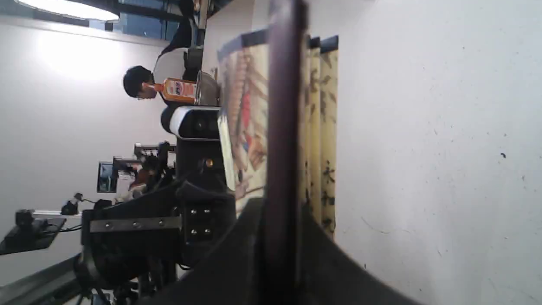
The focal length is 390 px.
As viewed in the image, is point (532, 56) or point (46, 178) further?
point (46, 178)

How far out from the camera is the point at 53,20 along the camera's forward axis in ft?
11.289

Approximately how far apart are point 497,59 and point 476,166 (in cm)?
7.2

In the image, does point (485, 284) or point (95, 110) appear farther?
point (95, 110)

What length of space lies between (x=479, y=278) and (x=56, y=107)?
143.00 inches

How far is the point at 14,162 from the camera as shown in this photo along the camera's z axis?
321.1 centimetres

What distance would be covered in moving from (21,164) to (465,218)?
3646 millimetres

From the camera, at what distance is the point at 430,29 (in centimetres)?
32.1

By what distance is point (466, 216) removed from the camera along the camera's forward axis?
0.275 m

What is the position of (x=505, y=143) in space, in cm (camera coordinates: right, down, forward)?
(14.6, -0.6, 24.6)

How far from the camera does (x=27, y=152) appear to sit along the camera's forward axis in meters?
3.235

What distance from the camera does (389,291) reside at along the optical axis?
0.224ft

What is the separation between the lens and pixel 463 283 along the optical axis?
27.5 centimetres

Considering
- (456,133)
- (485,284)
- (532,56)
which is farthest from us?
(456,133)

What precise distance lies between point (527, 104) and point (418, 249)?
5.66 inches

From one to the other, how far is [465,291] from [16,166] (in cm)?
365.8

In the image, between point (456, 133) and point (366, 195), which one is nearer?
point (456, 133)

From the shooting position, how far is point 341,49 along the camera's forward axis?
18.81 inches

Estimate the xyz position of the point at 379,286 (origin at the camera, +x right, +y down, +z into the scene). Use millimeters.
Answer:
(19, 23, 70)

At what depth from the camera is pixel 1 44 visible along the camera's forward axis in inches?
128.02

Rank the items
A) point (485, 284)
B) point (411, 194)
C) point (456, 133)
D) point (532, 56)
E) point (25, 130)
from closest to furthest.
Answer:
point (532, 56) < point (485, 284) < point (456, 133) < point (411, 194) < point (25, 130)

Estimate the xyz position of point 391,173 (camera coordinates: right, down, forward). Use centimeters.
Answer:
(11.1, 1.9, 36.4)

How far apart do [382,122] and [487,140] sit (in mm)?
128
